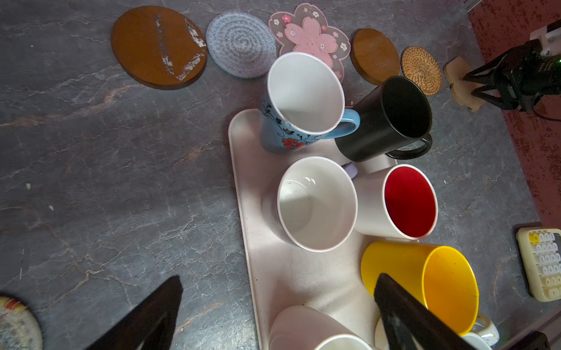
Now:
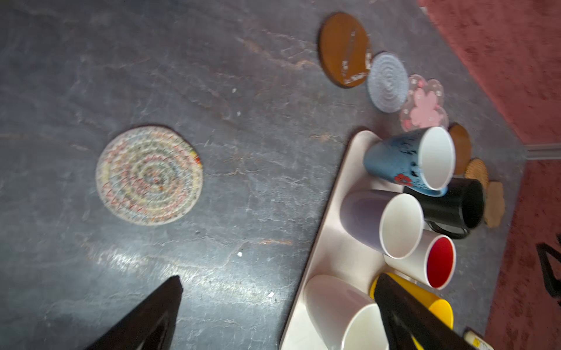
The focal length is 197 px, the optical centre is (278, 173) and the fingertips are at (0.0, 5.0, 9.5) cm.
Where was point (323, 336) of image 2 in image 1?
out of view
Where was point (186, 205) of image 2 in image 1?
out of view
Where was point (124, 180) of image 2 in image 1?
out of view
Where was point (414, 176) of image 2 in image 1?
[292, 133]
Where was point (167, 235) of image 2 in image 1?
out of view
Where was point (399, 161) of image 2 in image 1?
[272, 126]
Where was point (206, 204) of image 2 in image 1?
[62, 344]
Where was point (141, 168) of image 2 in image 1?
out of view
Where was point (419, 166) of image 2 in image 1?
[284, 120]
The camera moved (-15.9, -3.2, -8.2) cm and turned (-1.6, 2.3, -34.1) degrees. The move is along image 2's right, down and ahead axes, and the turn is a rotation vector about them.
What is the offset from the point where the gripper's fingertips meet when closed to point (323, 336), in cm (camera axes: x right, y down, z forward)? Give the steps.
Same point in image 1: out of view, so can't triangulate
Depth: about 24.6 cm
Right of the camera: about 5.6 cm
Down from the camera: about 19.1 cm
From the fingertips = (right, down, depth) - fingertips = (5.6, 19.1, 24.6) - (0.0, 5.0, 9.5) = (5.6, 14.1, 15.1) cm
Between the fingers? no
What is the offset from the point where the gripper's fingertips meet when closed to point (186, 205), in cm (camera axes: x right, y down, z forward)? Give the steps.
Same point in image 1: out of view, so can't triangulate
Depth: about 24.1 cm
Right of the camera: about -11.2 cm
Down from the camera: about 3.6 cm
From the fingertips = (right, down, depth) - fingertips = (-11.2, 3.6, 24.1) - (0.0, 5.0, 9.5) = (-11.2, -1.4, 14.6) cm
Between the fingers? no
